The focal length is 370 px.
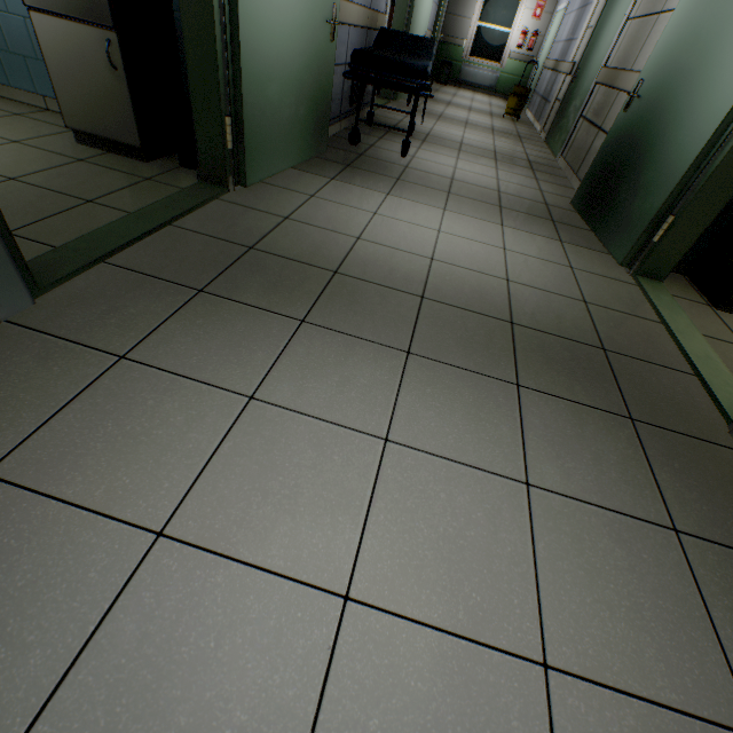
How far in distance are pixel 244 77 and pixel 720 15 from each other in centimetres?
306

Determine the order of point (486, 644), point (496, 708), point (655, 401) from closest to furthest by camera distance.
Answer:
point (496, 708)
point (486, 644)
point (655, 401)

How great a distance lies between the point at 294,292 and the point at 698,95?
2.94 m

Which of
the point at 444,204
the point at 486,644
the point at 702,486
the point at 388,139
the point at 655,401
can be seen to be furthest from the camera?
the point at 388,139

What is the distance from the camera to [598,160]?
3.47 meters

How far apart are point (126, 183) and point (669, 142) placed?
12.1ft

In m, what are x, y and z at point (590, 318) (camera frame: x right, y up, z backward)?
(1.33, 0.28, -2.17)

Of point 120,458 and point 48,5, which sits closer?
point 120,458

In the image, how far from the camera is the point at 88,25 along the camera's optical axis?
7.20 feet

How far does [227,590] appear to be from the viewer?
88 cm

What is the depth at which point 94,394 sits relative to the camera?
3.94ft

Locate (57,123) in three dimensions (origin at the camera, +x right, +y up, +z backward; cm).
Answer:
(-251, 198, -298)

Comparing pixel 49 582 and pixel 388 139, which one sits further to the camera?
pixel 388 139

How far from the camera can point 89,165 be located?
98.0 inches

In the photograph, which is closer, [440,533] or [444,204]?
[440,533]

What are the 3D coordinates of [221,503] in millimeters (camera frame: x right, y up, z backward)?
(-403, -381, -1021)

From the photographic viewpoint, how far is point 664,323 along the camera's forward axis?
2264mm

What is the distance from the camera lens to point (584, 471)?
1.33m

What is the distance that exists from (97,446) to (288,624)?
2.44 feet

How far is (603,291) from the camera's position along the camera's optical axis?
8.15 feet

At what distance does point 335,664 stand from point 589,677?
612mm

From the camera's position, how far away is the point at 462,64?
37.8 feet

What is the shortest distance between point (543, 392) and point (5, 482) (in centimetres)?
185
